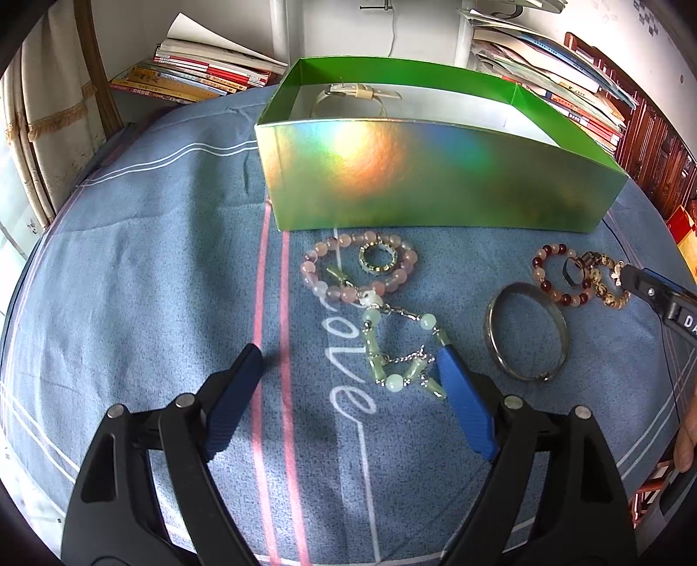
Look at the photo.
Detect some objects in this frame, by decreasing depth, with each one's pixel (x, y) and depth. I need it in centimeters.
- book: [249, 77], 31.5 cm
- red beaded bracelet: [539, 274], 14.1 cm
- pink beaded bracelet: [346, 292], 13.4 cm
- green box: [330, 173], 12.6 cm
- beaded ring: [376, 360], 11.8 cm

